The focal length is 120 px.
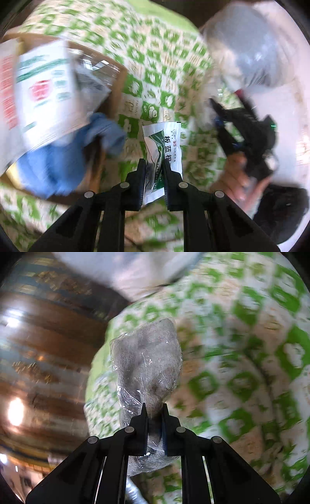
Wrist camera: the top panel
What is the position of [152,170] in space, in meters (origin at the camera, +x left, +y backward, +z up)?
(0.001, -0.114, -0.039)

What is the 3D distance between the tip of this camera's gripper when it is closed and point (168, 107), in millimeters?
150

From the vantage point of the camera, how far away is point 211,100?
23.7 cm

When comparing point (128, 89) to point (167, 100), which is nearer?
point (128, 89)

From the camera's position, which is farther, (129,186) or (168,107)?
(168,107)

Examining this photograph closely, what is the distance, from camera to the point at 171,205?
0.064 metres

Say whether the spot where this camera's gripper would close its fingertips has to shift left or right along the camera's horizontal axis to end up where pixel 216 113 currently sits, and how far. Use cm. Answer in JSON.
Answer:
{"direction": "right", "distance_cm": 14.2}

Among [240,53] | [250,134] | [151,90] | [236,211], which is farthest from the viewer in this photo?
[240,53]

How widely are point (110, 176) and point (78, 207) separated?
11.8cm

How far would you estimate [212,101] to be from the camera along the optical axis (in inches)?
9.31

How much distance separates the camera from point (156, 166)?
0.115 m

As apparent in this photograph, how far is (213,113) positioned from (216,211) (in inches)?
9.59

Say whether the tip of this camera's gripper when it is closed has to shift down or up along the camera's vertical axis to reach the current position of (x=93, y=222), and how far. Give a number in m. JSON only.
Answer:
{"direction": "down", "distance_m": 0.019}

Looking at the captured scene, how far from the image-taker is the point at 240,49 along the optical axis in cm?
25.8

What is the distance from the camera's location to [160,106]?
0.238 meters

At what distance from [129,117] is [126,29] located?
21.4cm

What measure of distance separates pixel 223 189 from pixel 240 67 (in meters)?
0.432

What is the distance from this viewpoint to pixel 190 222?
0.045m

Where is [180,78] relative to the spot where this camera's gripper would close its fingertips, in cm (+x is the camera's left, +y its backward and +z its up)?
(-6.7, -14.1, 16.4)

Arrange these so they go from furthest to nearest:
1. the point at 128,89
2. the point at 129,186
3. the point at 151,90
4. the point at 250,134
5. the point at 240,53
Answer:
the point at 240,53 → the point at 151,90 → the point at 128,89 → the point at 250,134 → the point at 129,186

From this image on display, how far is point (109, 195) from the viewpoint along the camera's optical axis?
2.52 inches

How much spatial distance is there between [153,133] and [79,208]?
98mm

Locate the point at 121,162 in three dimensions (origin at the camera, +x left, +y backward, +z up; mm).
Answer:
(49, -178, -49)

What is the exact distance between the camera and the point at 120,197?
6.4 cm

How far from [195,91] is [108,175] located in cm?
28.0

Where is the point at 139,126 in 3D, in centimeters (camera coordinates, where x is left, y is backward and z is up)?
(2.4, -20.7, 0.8)
